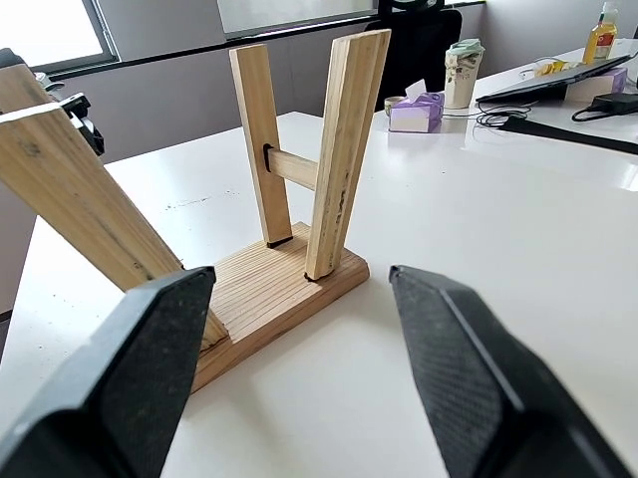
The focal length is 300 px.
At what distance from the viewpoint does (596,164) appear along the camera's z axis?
18.22 inches

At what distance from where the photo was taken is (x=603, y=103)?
62.0cm

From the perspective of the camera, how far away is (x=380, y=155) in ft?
2.01

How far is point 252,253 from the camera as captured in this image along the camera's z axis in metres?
0.35

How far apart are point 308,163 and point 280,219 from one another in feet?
0.34

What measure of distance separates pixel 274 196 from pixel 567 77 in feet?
2.58

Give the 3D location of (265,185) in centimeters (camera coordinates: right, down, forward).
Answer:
(-5.0, -7.3, 31.3)

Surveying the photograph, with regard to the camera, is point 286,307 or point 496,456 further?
point 286,307

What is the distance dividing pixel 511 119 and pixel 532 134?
0.10 meters

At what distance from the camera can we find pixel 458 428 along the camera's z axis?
6.5 centimetres

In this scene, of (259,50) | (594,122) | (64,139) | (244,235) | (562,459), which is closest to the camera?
(562,459)

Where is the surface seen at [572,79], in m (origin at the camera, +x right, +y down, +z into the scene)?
(0.583, -0.398, 0.674)

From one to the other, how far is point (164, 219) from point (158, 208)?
5.3 centimetres

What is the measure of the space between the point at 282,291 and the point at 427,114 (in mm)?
576

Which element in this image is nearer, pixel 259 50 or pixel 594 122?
pixel 259 50

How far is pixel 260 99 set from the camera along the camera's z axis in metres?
0.27

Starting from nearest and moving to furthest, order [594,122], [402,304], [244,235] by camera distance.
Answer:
[402,304] < [244,235] < [594,122]

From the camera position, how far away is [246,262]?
1.117ft

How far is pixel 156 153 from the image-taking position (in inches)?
31.84

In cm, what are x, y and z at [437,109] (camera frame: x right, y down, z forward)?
(27.6, -32.9, 68.0)

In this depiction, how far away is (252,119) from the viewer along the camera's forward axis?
0.28 metres

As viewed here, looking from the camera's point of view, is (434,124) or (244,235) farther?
(434,124)

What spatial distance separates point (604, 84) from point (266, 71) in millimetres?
851
